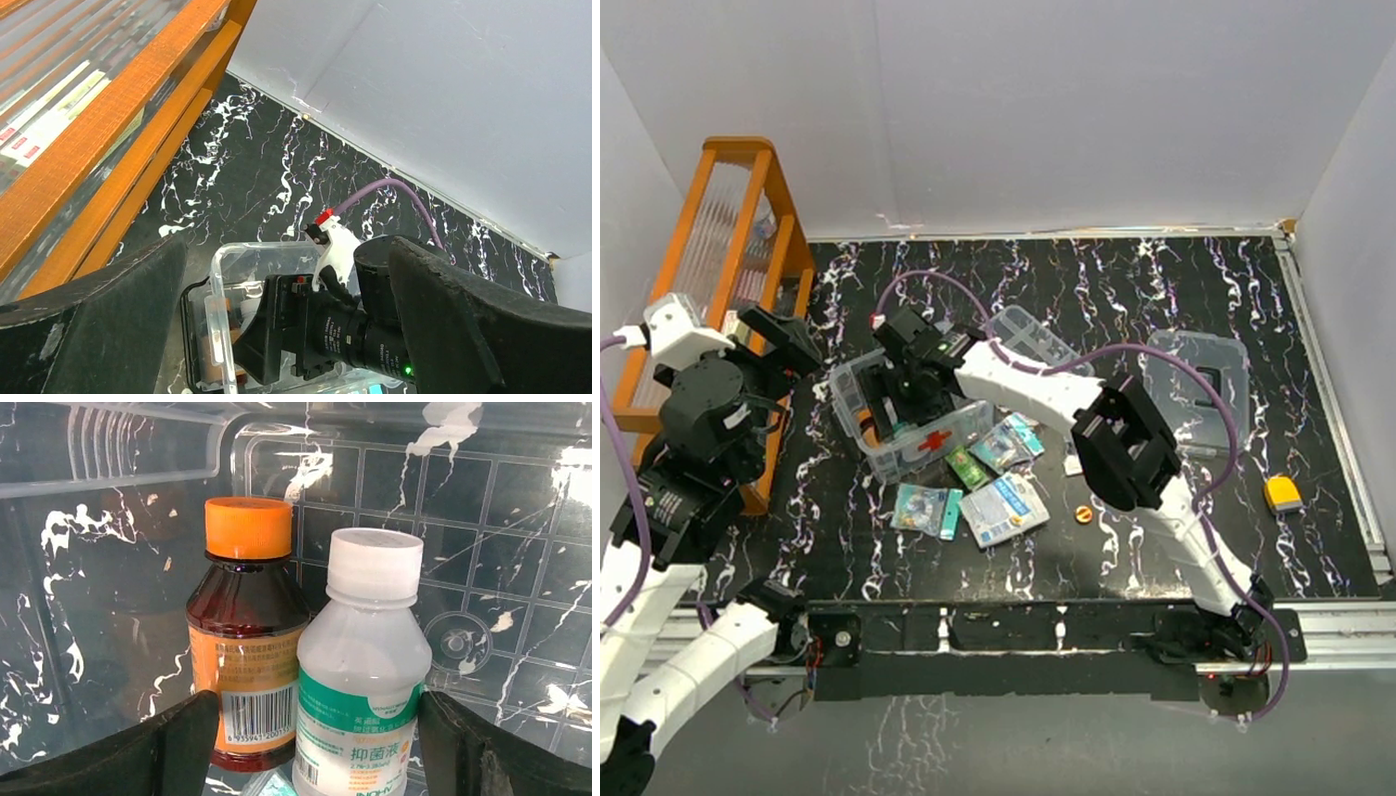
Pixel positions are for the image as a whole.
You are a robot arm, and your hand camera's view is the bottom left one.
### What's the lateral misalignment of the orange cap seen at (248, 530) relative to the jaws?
left 20 millimeters

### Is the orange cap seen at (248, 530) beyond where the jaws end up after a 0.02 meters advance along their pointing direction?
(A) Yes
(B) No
A

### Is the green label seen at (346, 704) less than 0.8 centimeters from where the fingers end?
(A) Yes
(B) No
B

